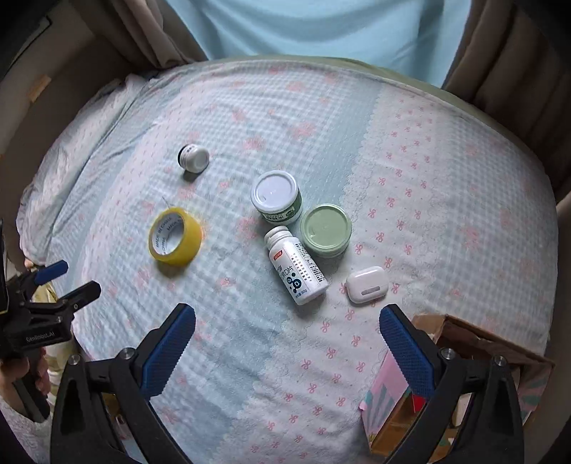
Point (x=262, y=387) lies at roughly 260 mm from the camera.
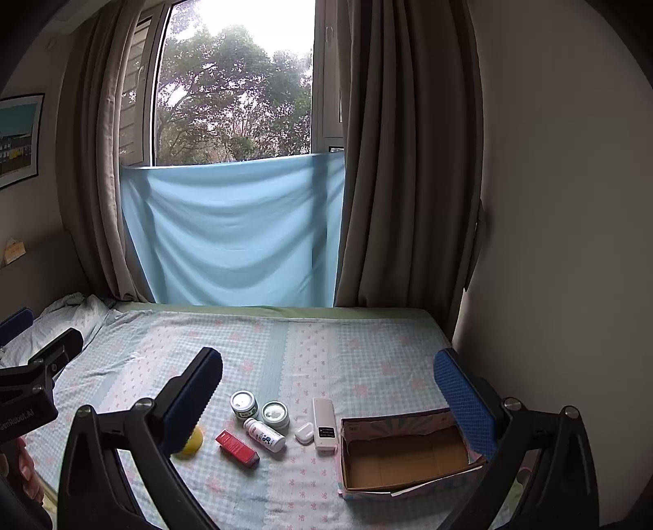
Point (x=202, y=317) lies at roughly 886 mm from the camera.
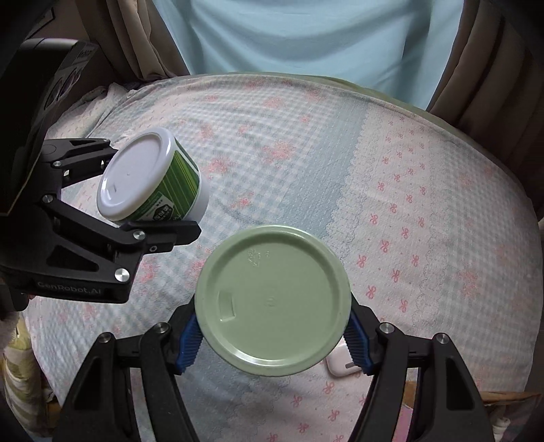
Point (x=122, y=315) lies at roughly 226 mm from the camera.
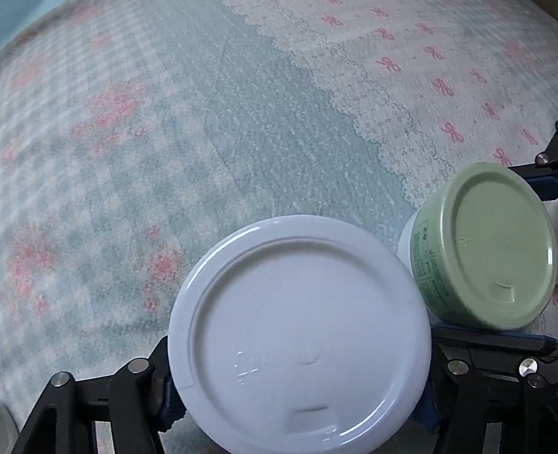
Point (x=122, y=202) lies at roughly 127 mm from the camera.
